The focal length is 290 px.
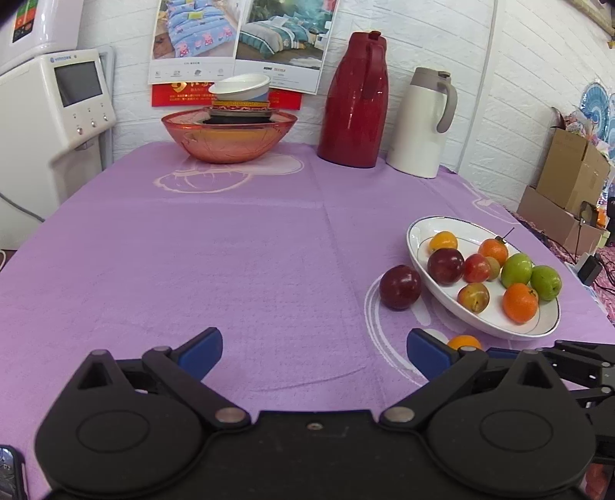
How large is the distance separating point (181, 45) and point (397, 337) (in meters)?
0.68

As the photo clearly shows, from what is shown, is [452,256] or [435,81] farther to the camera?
[435,81]

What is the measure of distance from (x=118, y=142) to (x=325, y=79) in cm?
53.3

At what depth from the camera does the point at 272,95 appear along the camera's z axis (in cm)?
55.6

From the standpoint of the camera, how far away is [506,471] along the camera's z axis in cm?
3.3

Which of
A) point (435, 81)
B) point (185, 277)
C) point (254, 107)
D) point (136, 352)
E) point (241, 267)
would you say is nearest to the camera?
point (136, 352)

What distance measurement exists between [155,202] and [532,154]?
1056 millimetres

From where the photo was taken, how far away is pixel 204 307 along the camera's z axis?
210 mm

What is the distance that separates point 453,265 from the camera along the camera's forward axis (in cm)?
25.1

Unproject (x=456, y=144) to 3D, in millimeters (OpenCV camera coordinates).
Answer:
(393, -335, 682)

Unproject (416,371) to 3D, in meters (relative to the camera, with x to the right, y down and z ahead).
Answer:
(0.074, 0.079, 0.190)

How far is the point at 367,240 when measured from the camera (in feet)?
1.07

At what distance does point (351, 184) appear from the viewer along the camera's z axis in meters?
0.47

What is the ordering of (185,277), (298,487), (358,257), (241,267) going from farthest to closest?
(358,257)
(241,267)
(185,277)
(298,487)

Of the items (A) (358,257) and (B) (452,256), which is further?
(A) (358,257)

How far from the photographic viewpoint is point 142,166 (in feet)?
1.45

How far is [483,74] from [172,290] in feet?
2.81

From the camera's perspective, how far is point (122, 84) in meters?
0.47

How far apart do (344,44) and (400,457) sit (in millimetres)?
703

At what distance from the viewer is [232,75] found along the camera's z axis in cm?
50.5

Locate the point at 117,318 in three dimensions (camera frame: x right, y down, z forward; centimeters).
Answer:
(-15.4, 4.2, 18.2)

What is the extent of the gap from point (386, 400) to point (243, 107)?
468 mm

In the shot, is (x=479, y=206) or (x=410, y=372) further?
(x=479, y=206)
